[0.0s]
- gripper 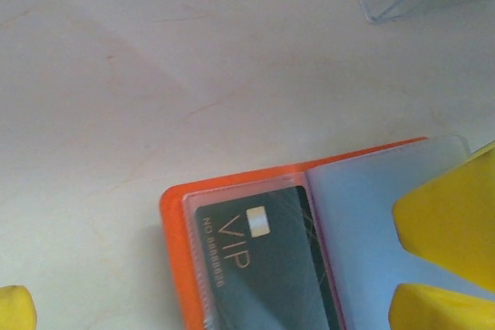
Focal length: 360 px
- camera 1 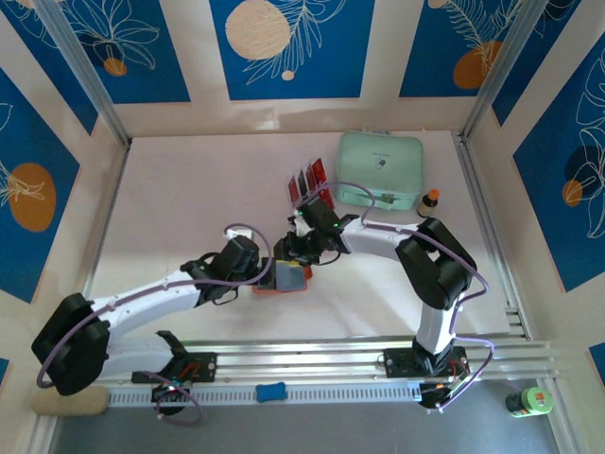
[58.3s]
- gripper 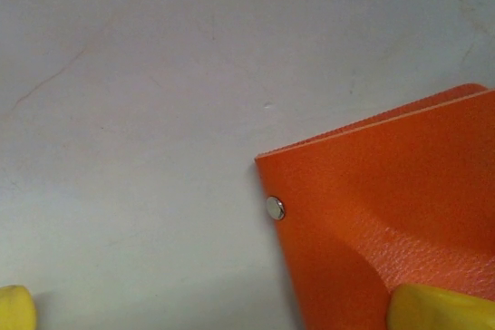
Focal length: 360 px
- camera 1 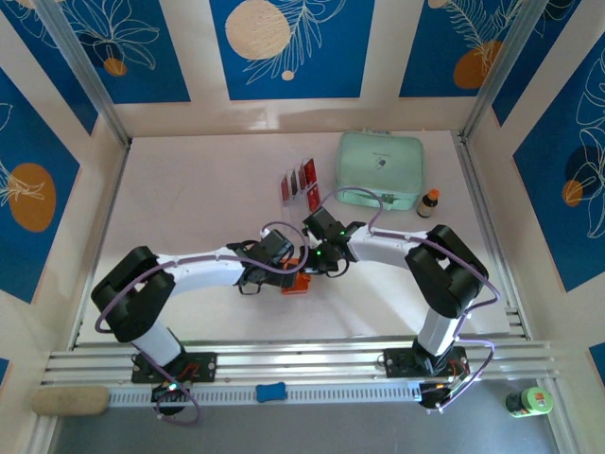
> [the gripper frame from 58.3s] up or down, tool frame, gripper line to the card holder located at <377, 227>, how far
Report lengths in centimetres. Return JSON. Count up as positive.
{"up_cm": 2.1}
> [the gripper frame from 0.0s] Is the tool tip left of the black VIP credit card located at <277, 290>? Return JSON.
{"estimate": true}
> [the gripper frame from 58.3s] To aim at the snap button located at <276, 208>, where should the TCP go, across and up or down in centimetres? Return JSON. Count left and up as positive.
{"left_cm": -1.7, "up_cm": 2.4}
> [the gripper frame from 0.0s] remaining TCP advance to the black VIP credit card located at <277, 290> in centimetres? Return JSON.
{"estimate_cm": 2.9}
